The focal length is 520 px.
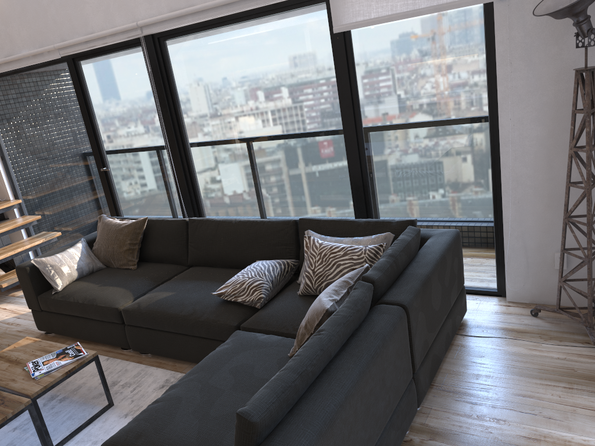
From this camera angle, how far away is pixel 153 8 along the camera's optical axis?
3886 mm

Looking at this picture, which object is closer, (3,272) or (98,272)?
(98,272)

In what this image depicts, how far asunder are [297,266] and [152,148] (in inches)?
78.4

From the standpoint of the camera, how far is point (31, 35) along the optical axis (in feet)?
15.3

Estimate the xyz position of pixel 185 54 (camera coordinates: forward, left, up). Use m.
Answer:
(3.99, 0.87, 1.37)

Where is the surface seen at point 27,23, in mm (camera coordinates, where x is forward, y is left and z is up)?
(4629, 2430, 1865)

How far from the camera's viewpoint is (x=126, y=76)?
4.37 meters

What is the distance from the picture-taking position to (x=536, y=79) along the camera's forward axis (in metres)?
2.79

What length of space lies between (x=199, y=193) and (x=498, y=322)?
8.52 feet

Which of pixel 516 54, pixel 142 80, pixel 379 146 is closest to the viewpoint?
pixel 516 54

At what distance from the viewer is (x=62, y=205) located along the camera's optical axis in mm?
5433

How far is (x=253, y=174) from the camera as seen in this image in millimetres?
4063

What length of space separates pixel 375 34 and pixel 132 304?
2.31 m

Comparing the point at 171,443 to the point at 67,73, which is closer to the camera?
the point at 171,443

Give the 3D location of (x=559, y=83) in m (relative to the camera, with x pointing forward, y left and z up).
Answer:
(2.74, -1.39, 0.78)

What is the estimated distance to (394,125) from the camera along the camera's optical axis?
3356mm

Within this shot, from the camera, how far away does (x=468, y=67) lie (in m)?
3.01

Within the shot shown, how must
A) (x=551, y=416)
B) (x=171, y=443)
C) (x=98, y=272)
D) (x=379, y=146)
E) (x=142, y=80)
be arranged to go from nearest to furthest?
(x=171, y=443), (x=551, y=416), (x=379, y=146), (x=98, y=272), (x=142, y=80)

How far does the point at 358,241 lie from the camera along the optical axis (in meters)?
2.96

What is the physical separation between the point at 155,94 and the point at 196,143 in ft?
1.64

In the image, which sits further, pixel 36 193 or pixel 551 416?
pixel 36 193

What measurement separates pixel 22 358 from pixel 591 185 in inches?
124

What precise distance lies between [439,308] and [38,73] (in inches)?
171
